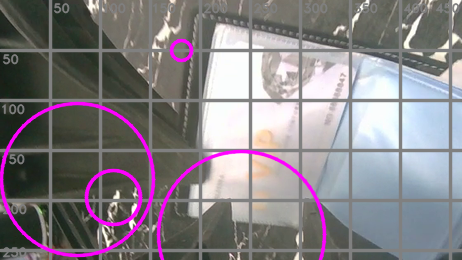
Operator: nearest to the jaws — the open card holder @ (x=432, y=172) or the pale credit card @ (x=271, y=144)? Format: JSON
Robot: {"estimate": "pale credit card"}
